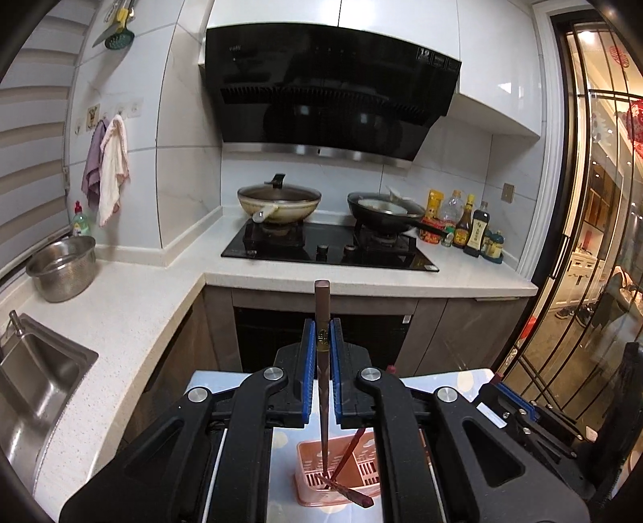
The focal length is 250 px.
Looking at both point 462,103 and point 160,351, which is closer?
point 160,351

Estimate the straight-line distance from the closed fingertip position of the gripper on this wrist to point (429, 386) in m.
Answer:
0.43

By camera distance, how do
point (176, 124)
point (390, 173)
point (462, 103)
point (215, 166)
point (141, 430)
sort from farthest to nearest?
point (390, 173) → point (215, 166) → point (462, 103) → point (176, 124) → point (141, 430)

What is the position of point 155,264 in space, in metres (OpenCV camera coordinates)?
(-0.511, 0.009, 0.634)

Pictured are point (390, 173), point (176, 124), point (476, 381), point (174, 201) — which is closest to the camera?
point (476, 381)

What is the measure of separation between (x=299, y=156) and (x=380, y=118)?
415 mm

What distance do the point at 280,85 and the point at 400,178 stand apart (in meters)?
0.74

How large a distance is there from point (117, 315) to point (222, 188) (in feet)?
2.80

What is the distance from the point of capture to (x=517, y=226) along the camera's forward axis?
92.4cm

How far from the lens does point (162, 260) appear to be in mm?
632

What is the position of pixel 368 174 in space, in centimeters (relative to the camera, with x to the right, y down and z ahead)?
(22.4, -42.2, 113.8)

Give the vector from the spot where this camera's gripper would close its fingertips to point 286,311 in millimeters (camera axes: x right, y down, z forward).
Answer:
(-110, 118, 613)

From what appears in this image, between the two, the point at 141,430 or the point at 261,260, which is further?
the point at 261,260

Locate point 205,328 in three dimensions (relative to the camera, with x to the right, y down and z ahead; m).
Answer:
(-0.381, 0.219, 0.728)

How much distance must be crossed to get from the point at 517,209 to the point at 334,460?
1275mm

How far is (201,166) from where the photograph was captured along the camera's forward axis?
845 mm

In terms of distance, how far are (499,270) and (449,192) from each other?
0.52 metres

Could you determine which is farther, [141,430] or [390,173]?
[390,173]

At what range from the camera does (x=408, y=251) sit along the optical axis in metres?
0.93

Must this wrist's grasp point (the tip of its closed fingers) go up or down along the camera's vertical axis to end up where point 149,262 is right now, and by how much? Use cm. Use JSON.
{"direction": "up", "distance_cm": 3.2}

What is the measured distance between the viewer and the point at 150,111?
0.46 meters

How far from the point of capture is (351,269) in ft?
2.55

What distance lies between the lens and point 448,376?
1.464 ft

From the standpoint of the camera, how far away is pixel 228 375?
408 millimetres

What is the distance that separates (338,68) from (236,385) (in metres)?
0.92

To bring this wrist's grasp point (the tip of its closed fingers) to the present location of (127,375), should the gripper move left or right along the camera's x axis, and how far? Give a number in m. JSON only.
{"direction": "left", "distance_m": 0.338}

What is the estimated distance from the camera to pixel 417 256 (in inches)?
36.42
